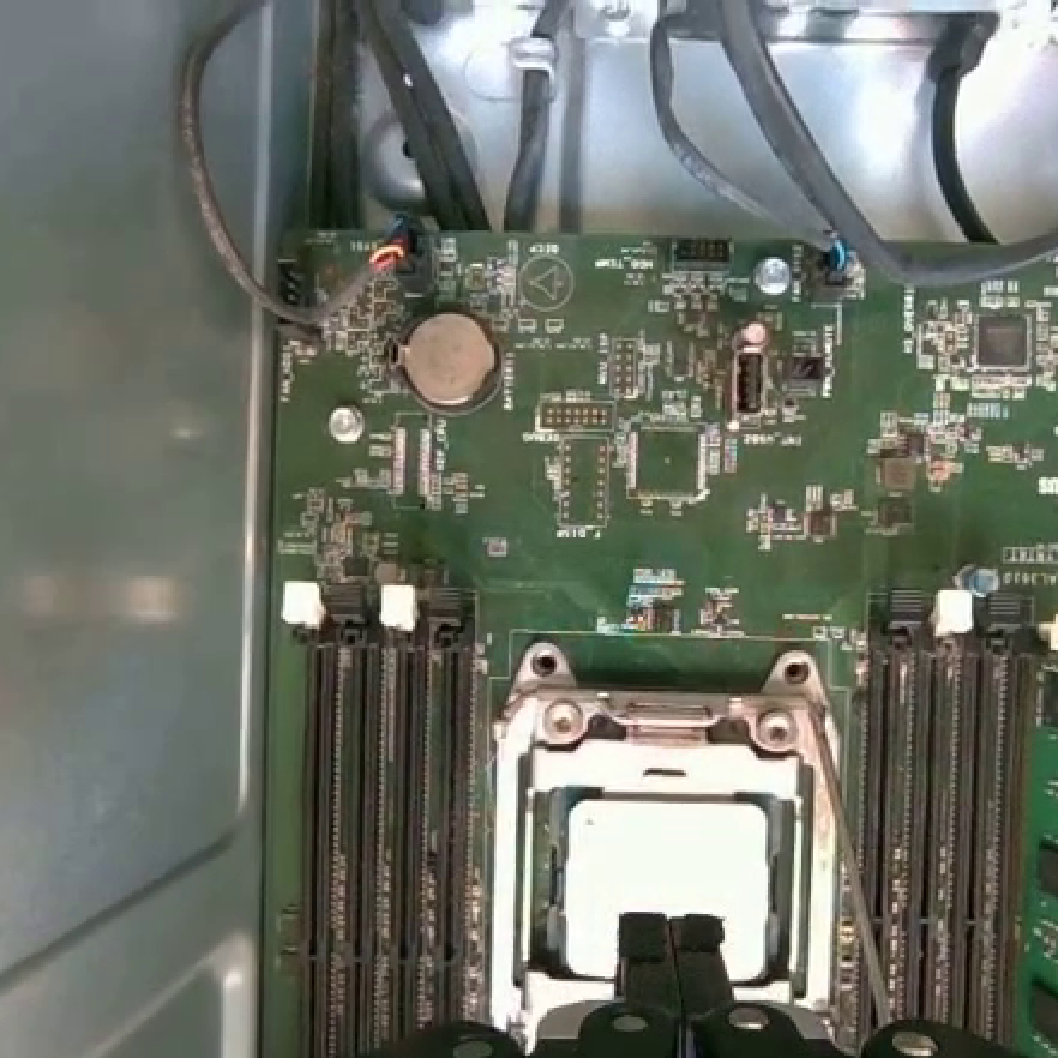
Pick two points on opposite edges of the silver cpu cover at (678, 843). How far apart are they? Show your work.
Actual size ≈ 7.6 cm
Edges: (495, 839), (836, 847)
Size in pixels = √((836 - 495)² + (847 - 839)²) = 341 px
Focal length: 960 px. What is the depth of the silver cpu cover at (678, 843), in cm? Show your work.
Depth = focal length · actual size / size in pixels = 960 · 7.6 / 341 = 21.4 cm
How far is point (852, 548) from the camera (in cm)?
21.2
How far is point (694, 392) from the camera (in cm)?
21.2
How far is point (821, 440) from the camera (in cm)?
21.2
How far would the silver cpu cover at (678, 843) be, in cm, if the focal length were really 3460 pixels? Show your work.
Depth = focal length · actual size / size in pixels = 3460 · 7.6 / 341 = 77.1 cm
